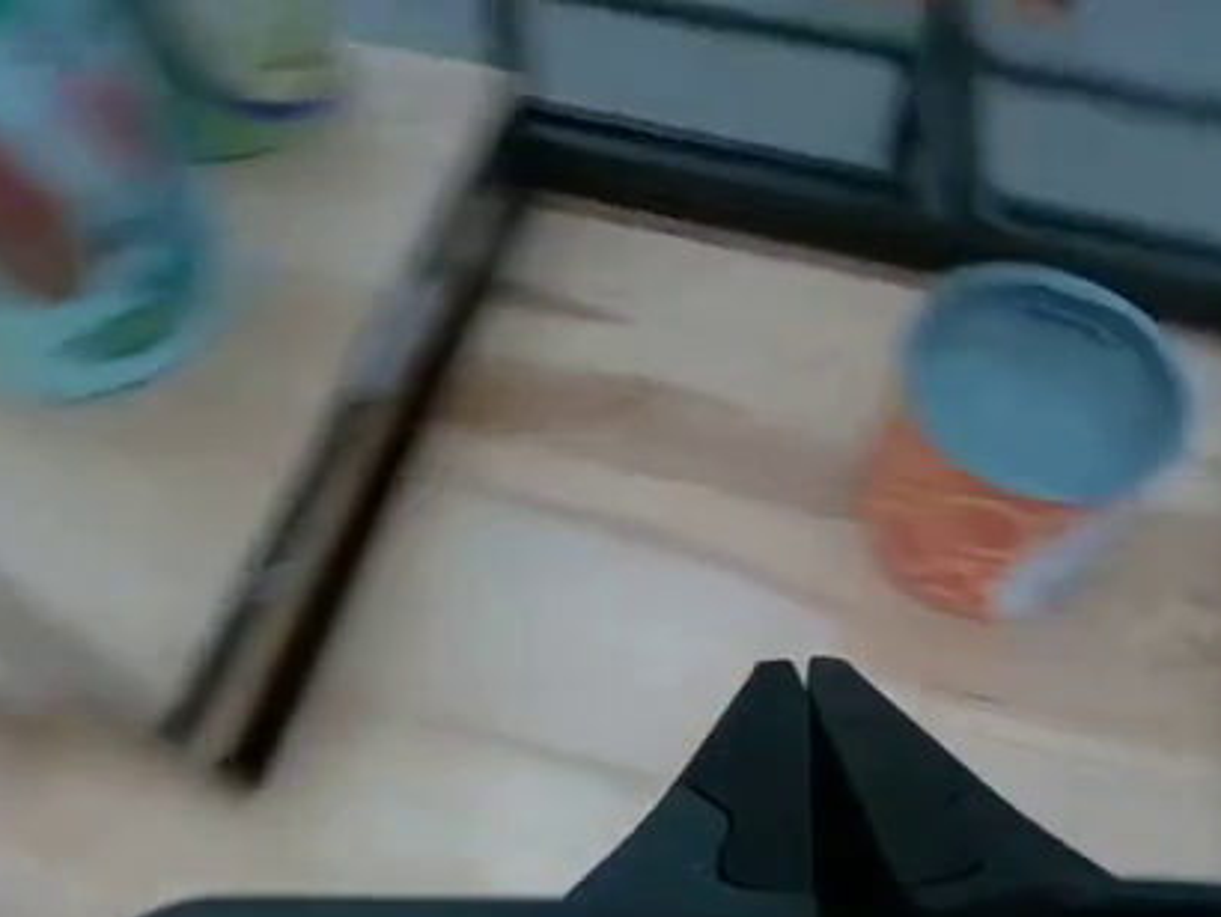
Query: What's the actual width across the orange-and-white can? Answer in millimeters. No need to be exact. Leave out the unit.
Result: 89
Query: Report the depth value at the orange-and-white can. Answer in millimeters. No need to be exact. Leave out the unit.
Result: 222
